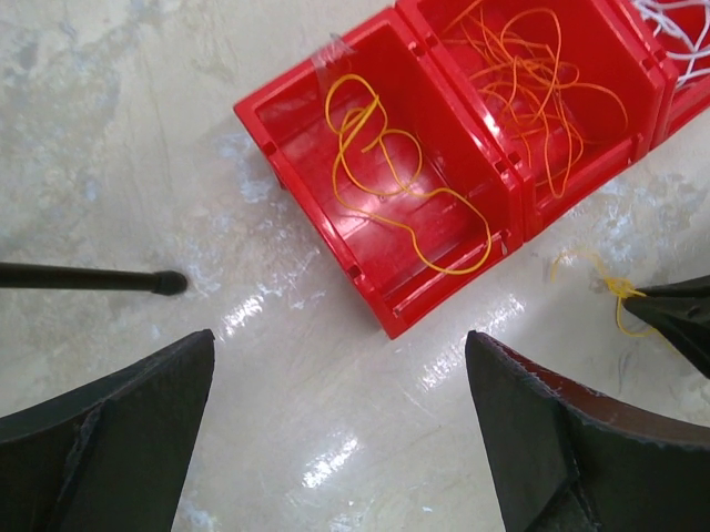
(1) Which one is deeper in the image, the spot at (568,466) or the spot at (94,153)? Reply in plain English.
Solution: From the camera's viewpoint, the farther of the spot at (94,153) and the spot at (568,466) is the spot at (94,153).
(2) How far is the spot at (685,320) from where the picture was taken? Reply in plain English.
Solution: The spot at (685,320) lies at roughly 28.4 cm from the camera.
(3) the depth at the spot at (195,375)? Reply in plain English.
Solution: The depth of the spot at (195,375) is 13.0 cm.
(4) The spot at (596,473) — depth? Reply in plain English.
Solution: From the viewpoint of this photo, the spot at (596,473) is 6.8 cm away.
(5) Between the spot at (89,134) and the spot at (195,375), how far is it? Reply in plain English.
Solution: The direct distance between the spot at (195,375) and the spot at (89,134) works out to 28.6 cm.
